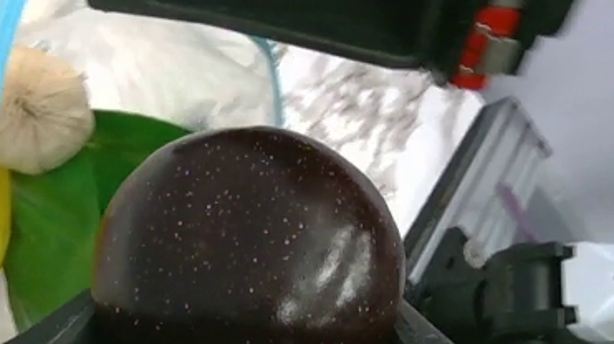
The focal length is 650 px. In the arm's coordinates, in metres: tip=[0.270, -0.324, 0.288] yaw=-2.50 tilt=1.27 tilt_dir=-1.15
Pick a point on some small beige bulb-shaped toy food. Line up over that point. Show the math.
Small beige bulb-shaped toy food: pixel (43, 123)
Going straight down, the gripper lands at: (243, 311)
Offset right in the image ≈ -0.027 m
Offset up in the image ≈ 0.078 m
Image right, in the arm's axes = (cos(yaw), sin(yaw)) = (cos(-2.50), sin(-2.50)) = (-0.801, -0.598)
Image up, in the arm's axes = (-sin(yaw), cos(yaw)) = (0.598, -0.801)
Move = offset right × image right + offset up × image up = -0.027 × (-0.801, -0.598) + 0.078 × (0.598, -0.801) = (0.068, -0.046) m
New position = tip + move = (0.270, -0.324) + (0.068, -0.046) = (0.338, -0.370) m
Length of the move = √(0.068² + (-0.046)²) = 0.082 m
Already lined up (within 0.02 m)? 0.082 ≥ 0.02, so no
